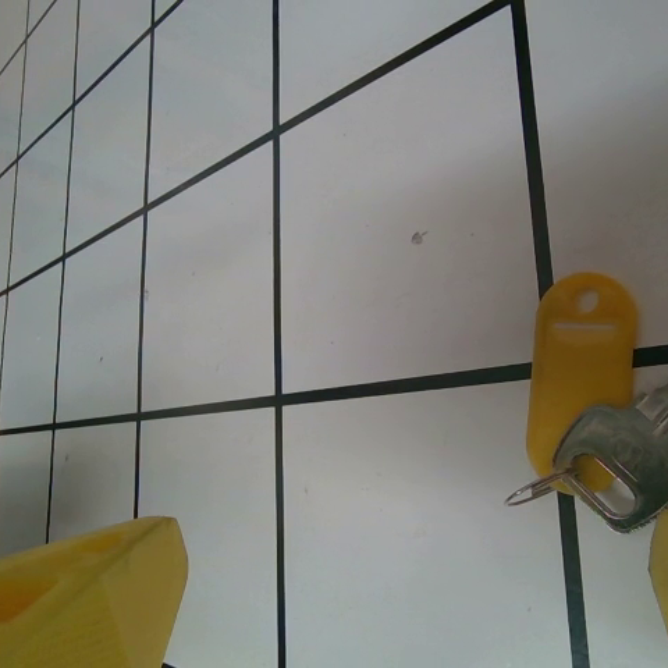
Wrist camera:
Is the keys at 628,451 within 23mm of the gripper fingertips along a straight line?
No.
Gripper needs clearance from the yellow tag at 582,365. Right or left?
left
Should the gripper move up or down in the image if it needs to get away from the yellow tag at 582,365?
down
